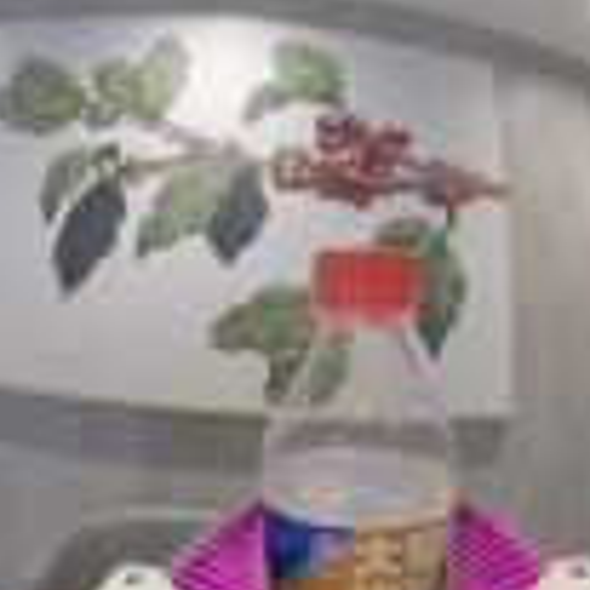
Operator: Is the spot at (587, 312) farther from the camera than the spot at (209, 489)? True or false?
Robot: True.
Operator: I'd like the distance from the camera to the spot at (151, 283).
Robot: 130 cm.
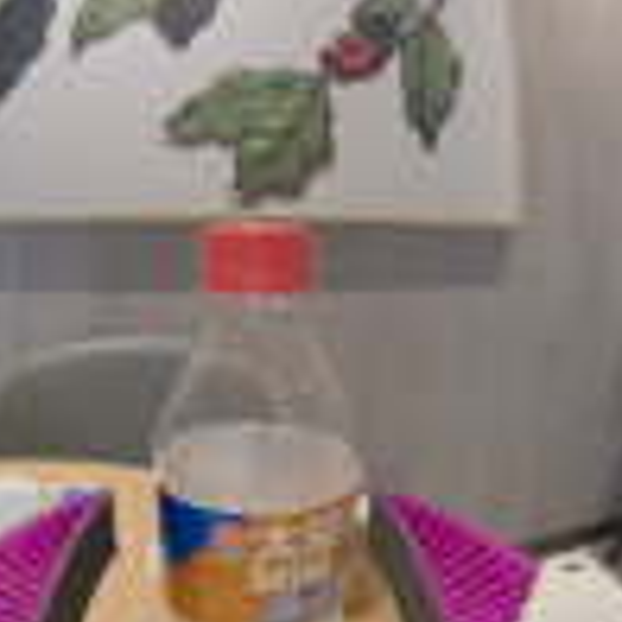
Operator: Is the spot at (72, 339) farther from the camera than the spot at (555, 542)? True or false?
Robot: False.
Operator: I'd like the distance from the camera to the spot at (466, 149).
Robot: 128 cm.
